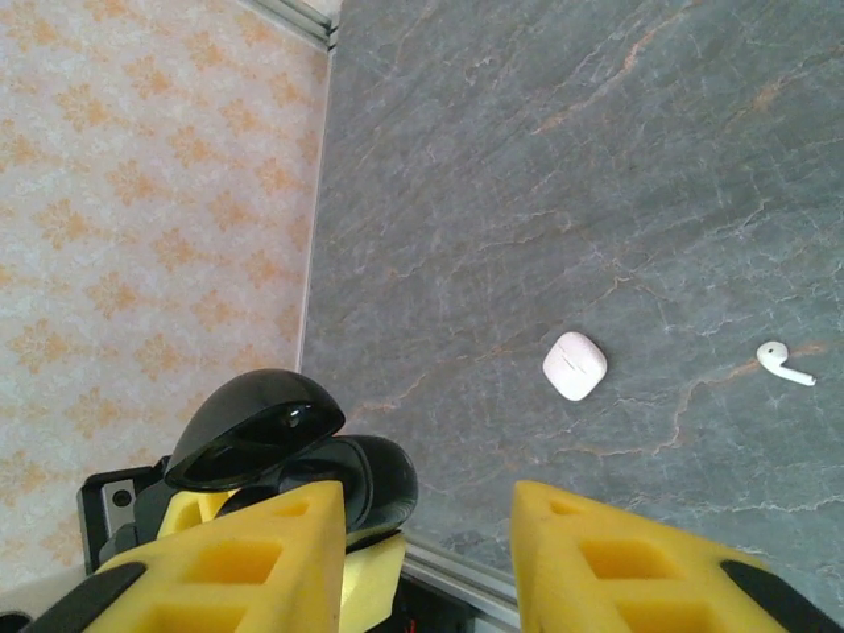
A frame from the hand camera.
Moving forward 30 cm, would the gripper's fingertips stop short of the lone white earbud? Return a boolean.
False
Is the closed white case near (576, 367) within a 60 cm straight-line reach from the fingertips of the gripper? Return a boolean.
True
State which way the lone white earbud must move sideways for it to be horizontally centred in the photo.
Left.
